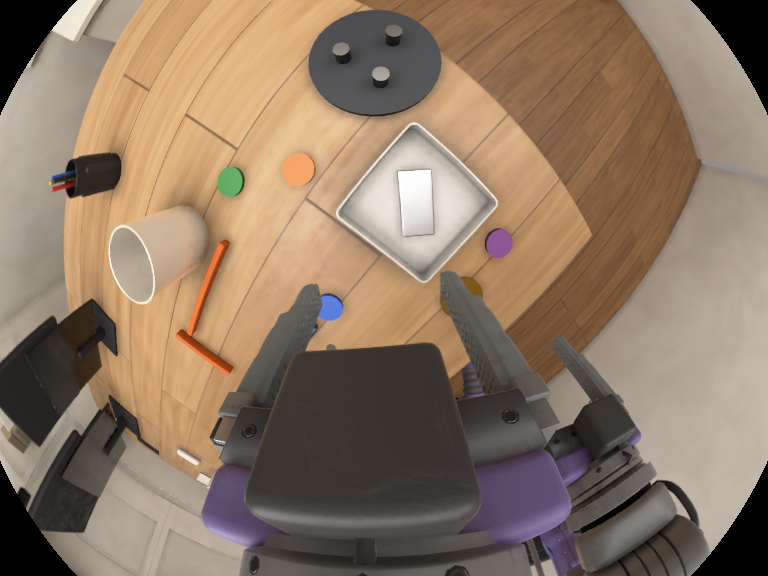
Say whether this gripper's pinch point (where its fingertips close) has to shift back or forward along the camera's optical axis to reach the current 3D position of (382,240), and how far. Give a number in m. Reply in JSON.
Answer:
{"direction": "forward", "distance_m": 0.171}

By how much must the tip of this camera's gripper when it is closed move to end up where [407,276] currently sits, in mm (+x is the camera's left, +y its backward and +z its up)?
(-37, -198, 17)

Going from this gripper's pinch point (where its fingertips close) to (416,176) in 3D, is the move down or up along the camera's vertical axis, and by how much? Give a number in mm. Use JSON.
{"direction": "up", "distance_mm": 141}

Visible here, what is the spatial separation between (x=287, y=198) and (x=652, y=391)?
6.468 ft

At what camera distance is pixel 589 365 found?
179 mm

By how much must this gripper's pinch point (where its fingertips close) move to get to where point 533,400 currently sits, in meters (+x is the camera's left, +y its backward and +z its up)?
(-0.050, 0.104, -0.035)

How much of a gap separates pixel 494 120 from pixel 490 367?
33.7 cm

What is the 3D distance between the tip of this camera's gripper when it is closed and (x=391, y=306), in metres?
0.221

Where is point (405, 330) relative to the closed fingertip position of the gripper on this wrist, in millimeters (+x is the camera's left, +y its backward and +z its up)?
(-38, -239, -68)

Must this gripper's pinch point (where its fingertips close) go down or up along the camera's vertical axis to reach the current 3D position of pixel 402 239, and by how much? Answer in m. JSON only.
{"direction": "up", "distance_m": 0.067}

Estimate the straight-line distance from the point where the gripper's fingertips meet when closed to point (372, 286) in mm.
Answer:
204

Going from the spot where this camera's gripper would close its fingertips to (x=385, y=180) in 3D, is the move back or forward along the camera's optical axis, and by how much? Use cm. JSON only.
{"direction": "forward", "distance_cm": 13.7}

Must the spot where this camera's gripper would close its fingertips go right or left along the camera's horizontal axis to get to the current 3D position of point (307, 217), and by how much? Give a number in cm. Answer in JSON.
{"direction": "left", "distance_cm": 10.1}

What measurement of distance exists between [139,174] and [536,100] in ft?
4.707

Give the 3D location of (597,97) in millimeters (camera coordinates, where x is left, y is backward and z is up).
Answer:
(-1163, -740, 1037)

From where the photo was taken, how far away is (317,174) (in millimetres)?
301

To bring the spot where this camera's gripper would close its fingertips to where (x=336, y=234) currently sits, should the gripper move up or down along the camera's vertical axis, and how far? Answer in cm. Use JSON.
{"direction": "up", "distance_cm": 7.4}

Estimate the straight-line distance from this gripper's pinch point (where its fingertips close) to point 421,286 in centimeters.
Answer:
21.4

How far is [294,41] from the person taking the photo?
212 millimetres

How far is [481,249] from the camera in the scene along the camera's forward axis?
35.1 centimetres
